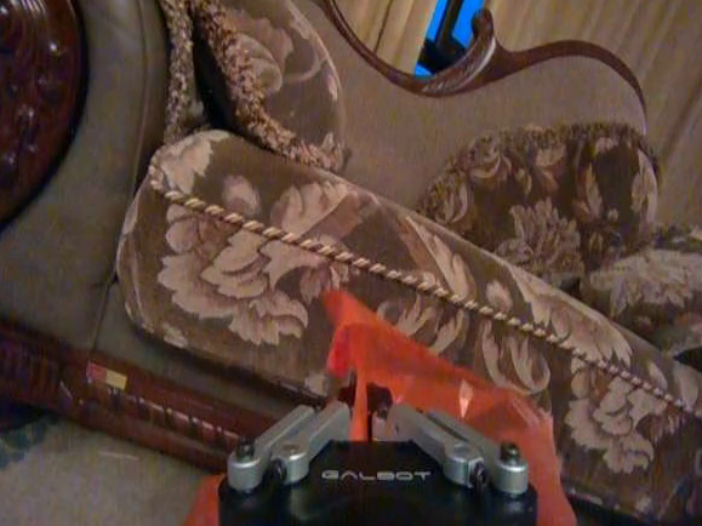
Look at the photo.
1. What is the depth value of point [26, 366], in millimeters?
552 mm
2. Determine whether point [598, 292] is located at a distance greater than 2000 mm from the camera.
nope
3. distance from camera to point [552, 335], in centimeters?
60.3 cm
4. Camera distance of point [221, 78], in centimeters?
56.9 cm
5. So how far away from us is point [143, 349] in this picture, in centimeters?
58.2 cm
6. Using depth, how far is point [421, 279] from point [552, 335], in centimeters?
22.4 cm
